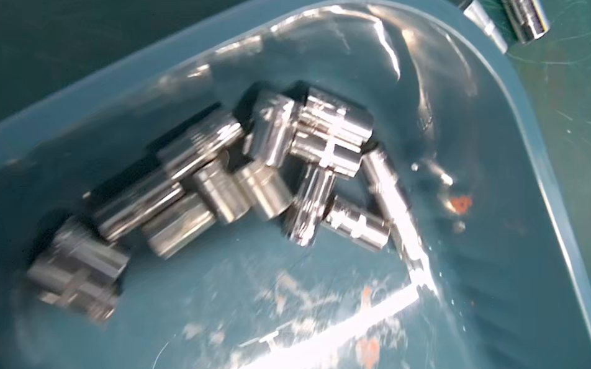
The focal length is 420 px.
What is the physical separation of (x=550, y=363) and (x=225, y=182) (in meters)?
0.125

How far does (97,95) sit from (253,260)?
0.270 feet

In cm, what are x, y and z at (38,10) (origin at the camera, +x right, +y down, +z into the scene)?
(-7.3, -4.7, 12.6)

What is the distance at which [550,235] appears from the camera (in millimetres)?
106

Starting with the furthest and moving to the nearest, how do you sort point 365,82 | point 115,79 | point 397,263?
point 397,263 > point 365,82 > point 115,79

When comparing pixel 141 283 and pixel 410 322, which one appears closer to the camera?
pixel 141 283

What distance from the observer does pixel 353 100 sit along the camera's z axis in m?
0.145

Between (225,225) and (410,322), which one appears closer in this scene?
(225,225)

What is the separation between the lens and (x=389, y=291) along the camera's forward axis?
164 millimetres

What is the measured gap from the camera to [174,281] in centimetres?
14.6

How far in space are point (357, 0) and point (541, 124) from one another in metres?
0.127

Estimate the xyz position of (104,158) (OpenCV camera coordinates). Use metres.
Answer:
(-0.058, -0.008, 0.135)

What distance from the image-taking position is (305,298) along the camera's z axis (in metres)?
0.157

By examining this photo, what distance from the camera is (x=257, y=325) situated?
15.5 cm

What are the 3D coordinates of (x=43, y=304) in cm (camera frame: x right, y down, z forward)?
(-7.7, 3.4, 13.8)

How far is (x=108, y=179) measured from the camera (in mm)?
137

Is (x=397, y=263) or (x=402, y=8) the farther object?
(x=397, y=263)

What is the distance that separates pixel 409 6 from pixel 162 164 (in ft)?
0.275

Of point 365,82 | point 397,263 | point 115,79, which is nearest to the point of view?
point 115,79

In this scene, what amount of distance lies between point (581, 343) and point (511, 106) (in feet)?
0.242

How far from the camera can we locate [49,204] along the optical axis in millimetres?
134

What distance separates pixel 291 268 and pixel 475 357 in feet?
0.309

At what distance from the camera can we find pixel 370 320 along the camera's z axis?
0.165 m
